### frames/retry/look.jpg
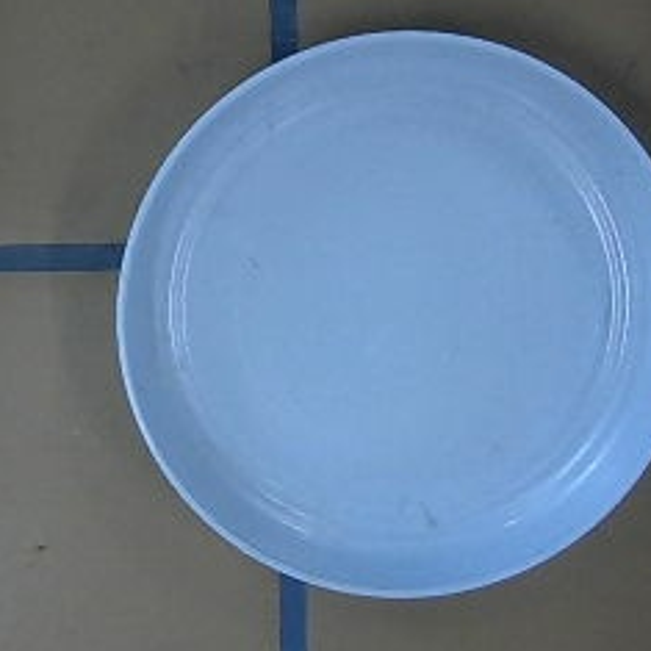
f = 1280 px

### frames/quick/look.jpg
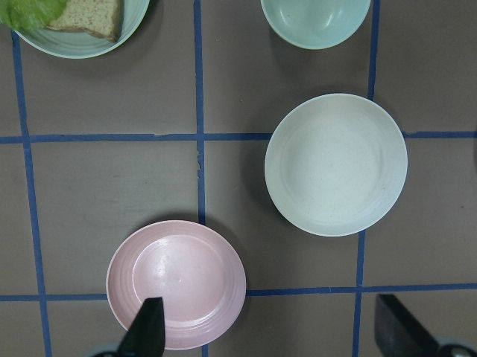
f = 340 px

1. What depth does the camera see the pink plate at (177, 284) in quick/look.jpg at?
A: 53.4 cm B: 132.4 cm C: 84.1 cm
A: 53.4 cm
